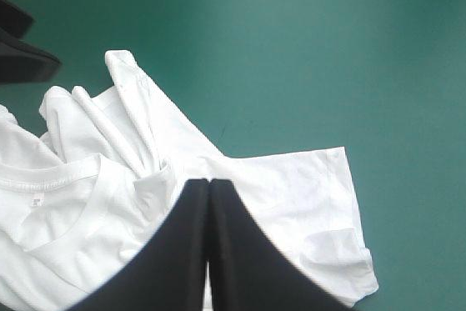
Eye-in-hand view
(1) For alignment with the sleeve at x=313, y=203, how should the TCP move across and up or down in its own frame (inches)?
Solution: right 4.6 in, down 7.4 in
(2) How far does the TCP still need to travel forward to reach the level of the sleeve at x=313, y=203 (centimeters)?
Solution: 27.6 cm
